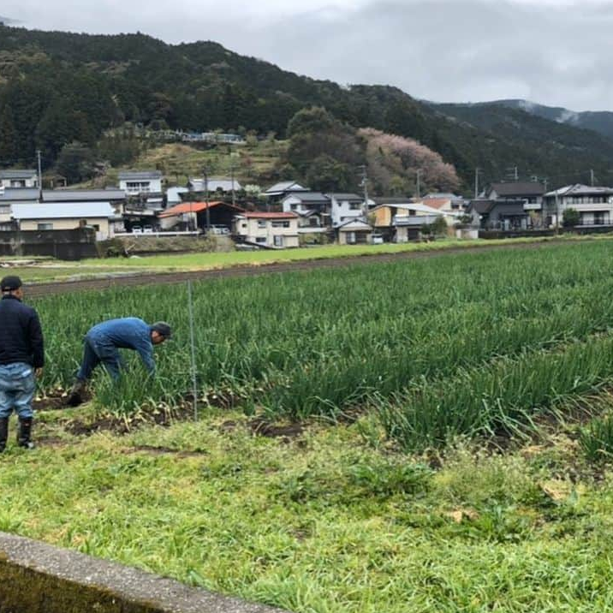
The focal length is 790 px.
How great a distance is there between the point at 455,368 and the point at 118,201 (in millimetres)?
61721

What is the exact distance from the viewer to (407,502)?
14.1 feet

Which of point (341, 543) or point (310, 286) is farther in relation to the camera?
point (310, 286)

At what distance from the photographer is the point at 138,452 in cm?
557

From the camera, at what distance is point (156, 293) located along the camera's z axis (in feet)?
50.3

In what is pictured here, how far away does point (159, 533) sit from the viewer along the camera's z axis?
3.70 meters

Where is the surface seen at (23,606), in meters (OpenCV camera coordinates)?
(-1.01, 1.08, 2.85)

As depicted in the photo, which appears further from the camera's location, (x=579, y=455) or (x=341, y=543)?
(x=579, y=455)

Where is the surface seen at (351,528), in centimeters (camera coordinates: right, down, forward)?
(22, 106, 380)

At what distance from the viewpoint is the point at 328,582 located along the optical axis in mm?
3096

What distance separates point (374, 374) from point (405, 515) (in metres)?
2.71

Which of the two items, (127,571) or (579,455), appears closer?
(127,571)

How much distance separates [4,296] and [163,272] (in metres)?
22.5

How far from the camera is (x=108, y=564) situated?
2.90m

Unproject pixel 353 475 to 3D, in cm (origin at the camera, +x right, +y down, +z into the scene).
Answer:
(27, 99, 464)

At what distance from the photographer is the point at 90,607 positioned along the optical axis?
268cm

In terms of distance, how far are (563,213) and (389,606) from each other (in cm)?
7100

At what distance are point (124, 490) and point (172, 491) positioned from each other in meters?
0.29

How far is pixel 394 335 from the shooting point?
9.09 metres

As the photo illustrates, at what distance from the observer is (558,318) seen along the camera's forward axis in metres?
9.68

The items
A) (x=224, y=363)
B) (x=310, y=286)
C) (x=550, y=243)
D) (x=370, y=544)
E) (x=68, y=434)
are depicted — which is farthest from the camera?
(x=550, y=243)

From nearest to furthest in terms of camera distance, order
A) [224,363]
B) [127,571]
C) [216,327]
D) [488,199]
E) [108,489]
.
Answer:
1. [127,571]
2. [108,489]
3. [224,363]
4. [216,327]
5. [488,199]

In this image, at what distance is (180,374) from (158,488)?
260cm
